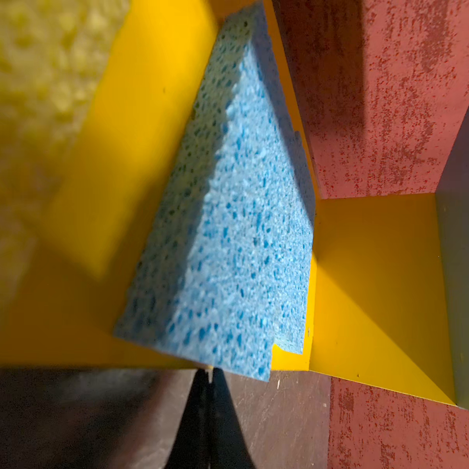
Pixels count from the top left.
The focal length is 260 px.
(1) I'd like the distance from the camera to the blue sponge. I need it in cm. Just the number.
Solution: 7.6
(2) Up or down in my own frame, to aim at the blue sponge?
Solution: up
